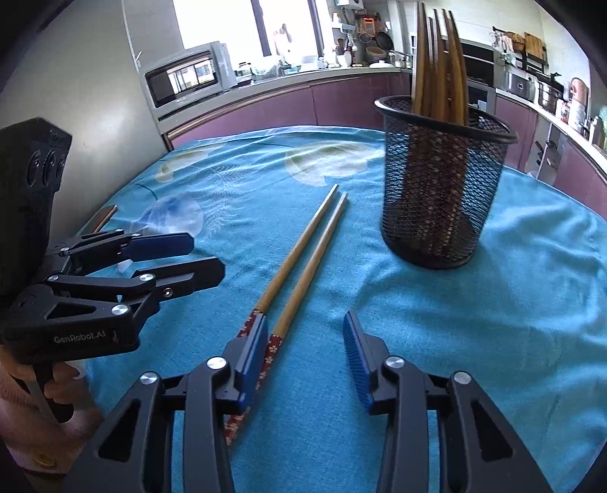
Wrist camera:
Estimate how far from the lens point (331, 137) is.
Along the camera's viewing axis, point (331, 137) is 12.3 in out.
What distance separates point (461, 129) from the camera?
The camera sees point (461, 129) at a depth of 2.8 in.
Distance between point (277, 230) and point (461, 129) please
In the real scene, point (277, 230) and point (461, 129) are separated by 6.1 in, point to point.
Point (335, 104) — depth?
From the viewpoint of this photo, point (335, 104) is 42.5 in away.
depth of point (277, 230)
The estimated depth of point (277, 230) from the camera is 7.6 in.
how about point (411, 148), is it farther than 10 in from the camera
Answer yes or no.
No
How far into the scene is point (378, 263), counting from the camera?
Point (378, 263) is at a depth of 6.0 in.
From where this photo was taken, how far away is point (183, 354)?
Along the camera's viewing axis, point (183, 354) is 5.1 in out.
